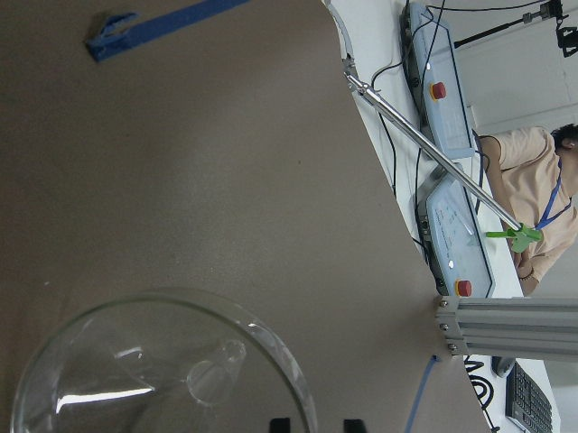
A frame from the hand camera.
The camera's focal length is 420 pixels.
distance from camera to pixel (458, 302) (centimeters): 46.9
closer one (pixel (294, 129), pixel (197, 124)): pixel (197, 124)
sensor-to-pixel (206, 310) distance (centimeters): 23.1
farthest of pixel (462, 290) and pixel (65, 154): pixel (462, 290)
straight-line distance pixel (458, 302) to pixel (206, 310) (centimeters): 33.7
